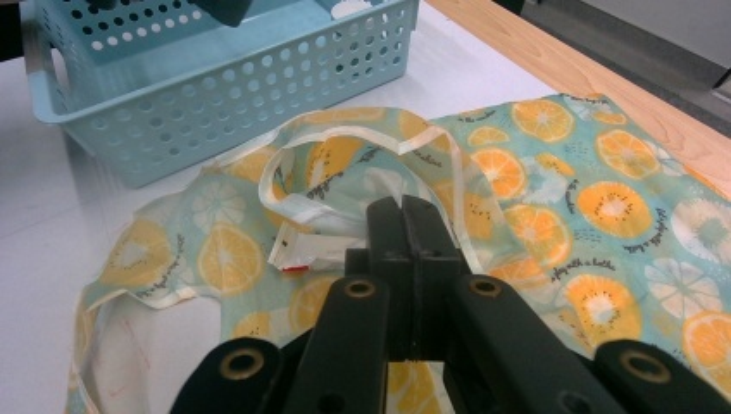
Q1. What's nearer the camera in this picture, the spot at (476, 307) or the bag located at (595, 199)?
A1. The spot at (476, 307).

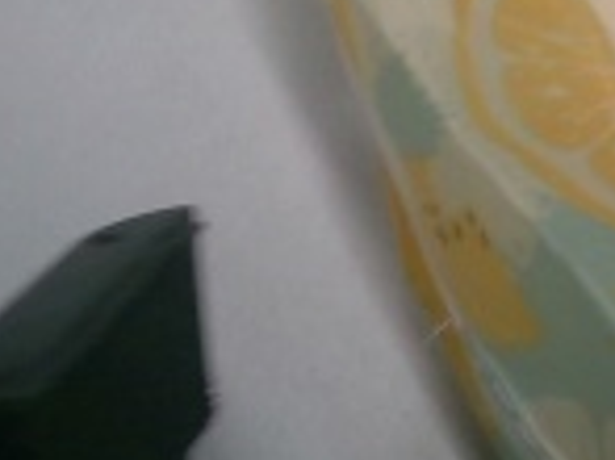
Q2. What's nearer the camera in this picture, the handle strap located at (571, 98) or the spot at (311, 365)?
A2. The handle strap located at (571, 98).

